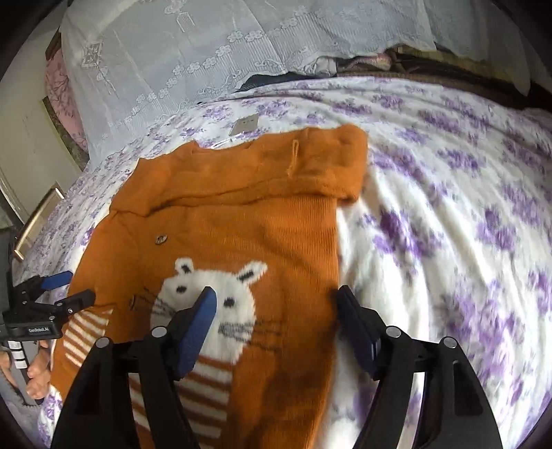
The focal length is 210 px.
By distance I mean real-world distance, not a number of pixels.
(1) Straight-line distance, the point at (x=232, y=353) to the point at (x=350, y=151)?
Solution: Approximately 18.5 cm.
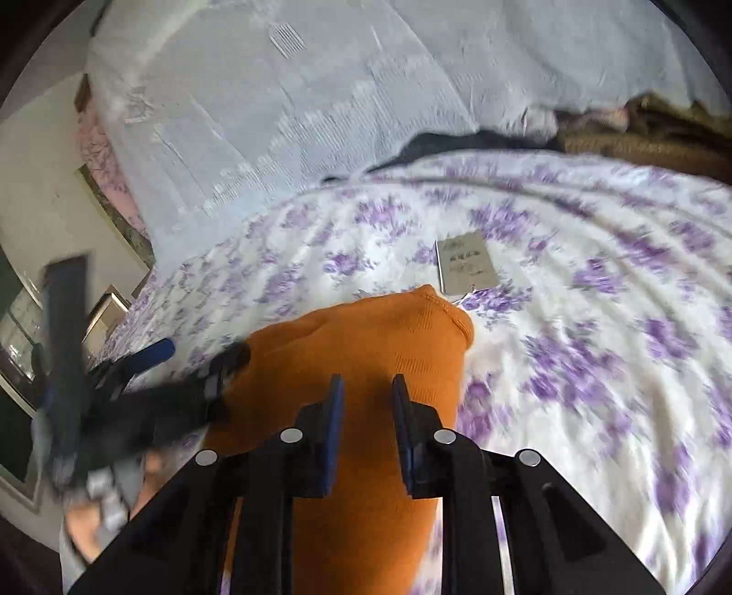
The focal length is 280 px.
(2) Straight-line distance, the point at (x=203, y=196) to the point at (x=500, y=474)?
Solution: Approximately 84.2 cm.
